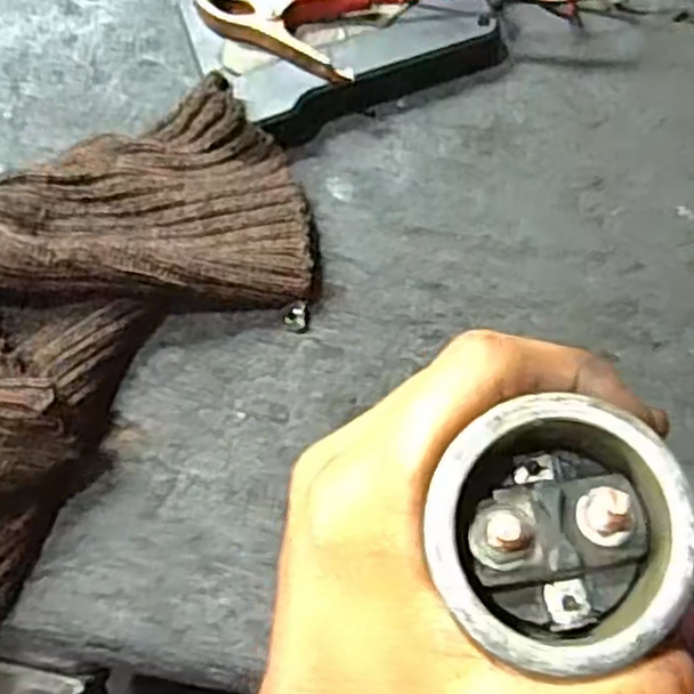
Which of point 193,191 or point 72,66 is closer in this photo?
point 193,191

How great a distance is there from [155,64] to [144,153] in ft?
0.177

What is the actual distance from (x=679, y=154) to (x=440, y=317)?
0.385ft

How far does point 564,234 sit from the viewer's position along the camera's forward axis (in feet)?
1.048

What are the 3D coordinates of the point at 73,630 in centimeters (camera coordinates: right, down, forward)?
(-9.1, 9.5, 29.1)

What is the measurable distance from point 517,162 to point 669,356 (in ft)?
0.316

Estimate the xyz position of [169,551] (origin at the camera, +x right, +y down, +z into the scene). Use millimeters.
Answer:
(-61, 71, 299)

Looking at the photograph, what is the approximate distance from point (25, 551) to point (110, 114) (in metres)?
0.173

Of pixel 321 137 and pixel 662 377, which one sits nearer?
pixel 662 377

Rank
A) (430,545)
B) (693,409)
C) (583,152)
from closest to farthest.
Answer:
1. (430,545)
2. (693,409)
3. (583,152)

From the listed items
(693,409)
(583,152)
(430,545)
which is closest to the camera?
(430,545)

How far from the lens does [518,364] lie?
0.193m

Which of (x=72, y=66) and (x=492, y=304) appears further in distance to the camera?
(x=72, y=66)

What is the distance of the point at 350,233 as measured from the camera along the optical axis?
1.070ft

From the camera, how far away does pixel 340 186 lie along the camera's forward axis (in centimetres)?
33.1

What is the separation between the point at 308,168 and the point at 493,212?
0.075m

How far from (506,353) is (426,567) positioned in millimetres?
52

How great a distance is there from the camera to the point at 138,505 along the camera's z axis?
1.000 feet

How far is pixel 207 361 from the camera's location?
317 millimetres

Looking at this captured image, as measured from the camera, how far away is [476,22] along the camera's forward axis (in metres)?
0.326

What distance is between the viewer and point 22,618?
294 millimetres

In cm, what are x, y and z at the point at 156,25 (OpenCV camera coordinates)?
(-8.0, -13.6, 36.1)

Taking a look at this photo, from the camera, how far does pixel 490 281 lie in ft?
1.038
